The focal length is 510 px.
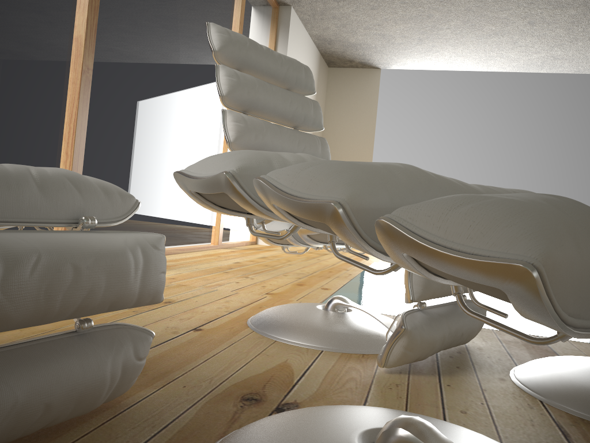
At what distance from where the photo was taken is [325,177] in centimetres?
44

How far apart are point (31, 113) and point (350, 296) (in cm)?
160

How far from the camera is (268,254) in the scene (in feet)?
13.6

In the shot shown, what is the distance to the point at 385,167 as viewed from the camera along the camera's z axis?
49cm

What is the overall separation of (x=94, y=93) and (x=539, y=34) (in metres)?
4.66

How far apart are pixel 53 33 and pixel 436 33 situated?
438 centimetres

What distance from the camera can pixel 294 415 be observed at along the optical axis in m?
0.80

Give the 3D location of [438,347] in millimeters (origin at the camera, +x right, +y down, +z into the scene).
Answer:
(369, 363, 1312)

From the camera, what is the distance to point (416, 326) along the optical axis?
4.01 ft

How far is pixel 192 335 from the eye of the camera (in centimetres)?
139

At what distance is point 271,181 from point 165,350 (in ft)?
2.92

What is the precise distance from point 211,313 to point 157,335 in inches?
14.1

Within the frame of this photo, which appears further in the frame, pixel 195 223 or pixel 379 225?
pixel 195 223

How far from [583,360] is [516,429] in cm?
47

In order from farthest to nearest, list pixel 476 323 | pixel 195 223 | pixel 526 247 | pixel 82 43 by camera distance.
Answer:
1. pixel 195 223
2. pixel 82 43
3. pixel 476 323
4. pixel 526 247

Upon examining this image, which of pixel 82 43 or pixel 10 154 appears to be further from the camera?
pixel 82 43

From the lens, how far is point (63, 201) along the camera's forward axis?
0.78m

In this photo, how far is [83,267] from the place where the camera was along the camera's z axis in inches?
27.4

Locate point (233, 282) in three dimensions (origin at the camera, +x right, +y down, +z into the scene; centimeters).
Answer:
(-29, 36, 243)

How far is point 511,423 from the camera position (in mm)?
976

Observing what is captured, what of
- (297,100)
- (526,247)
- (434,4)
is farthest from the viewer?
(434,4)

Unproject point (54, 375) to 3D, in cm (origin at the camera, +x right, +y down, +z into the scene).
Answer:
(-33, 23, 70)

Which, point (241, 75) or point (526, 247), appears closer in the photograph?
point (526, 247)
